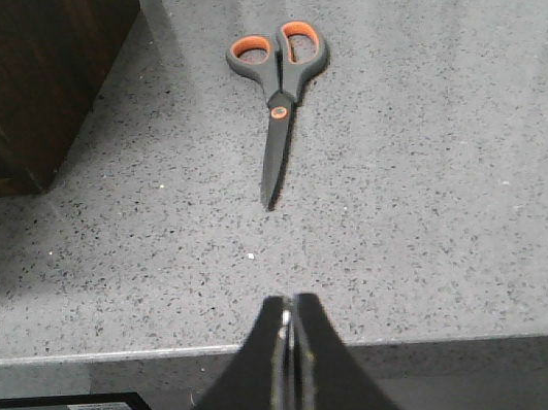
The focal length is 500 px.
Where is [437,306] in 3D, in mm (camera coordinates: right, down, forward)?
(76, 47, 236)

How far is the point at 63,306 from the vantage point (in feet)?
0.90

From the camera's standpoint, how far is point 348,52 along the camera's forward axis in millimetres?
394

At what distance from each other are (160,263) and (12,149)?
0.12 m

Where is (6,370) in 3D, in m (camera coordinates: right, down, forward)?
(-0.133, 0.082, 0.259)

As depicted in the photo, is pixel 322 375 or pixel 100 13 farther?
pixel 100 13

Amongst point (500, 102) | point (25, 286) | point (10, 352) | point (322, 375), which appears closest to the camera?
point (322, 375)

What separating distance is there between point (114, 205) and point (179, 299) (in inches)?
3.50

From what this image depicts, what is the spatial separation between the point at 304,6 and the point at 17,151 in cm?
27.6

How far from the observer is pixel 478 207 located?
0.27m

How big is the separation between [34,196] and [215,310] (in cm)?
16.1

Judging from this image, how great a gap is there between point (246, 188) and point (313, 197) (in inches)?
1.70

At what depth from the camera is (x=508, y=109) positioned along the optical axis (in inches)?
12.51

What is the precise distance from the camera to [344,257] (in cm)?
26.3

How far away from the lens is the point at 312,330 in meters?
0.09

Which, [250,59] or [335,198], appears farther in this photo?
[250,59]

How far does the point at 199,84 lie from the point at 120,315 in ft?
0.66

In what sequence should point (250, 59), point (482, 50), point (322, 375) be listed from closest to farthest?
point (322, 375)
point (482, 50)
point (250, 59)

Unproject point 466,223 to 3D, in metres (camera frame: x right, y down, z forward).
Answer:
(0.102, 0.009, 0.264)

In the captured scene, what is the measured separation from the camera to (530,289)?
233mm

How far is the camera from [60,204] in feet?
1.07

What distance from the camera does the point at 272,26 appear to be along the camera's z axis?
44.1 cm

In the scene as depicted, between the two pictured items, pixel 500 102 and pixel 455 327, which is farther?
pixel 500 102
